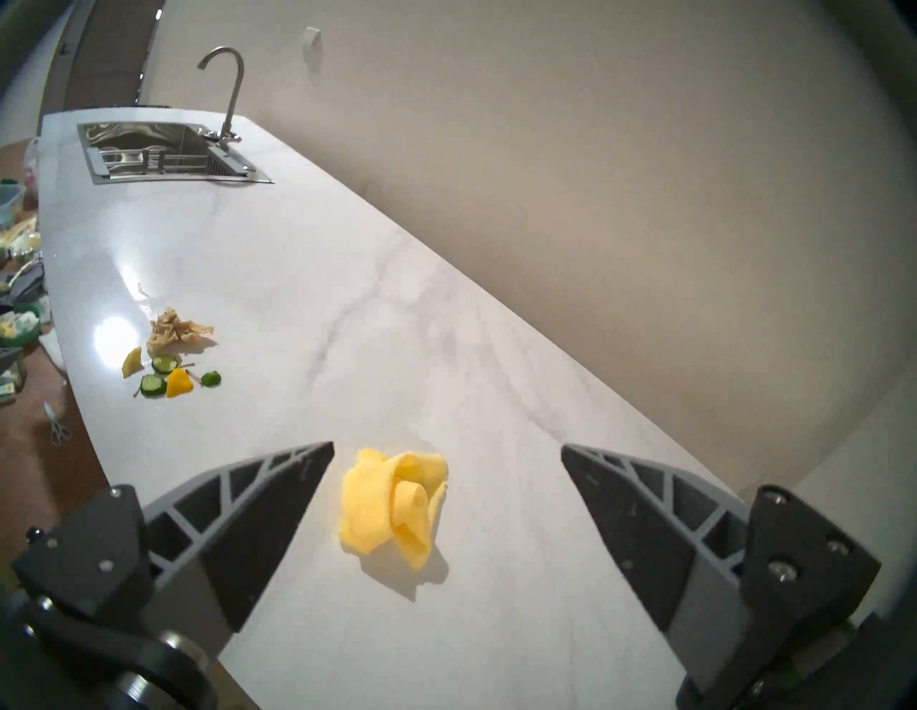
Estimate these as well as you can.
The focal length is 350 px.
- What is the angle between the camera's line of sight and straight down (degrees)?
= 58
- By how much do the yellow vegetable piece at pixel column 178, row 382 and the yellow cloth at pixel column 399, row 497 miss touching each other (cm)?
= 19.7
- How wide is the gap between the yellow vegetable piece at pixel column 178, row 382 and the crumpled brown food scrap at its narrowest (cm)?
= 4.4
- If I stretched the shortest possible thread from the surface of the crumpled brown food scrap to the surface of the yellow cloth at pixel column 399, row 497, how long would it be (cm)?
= 24.7
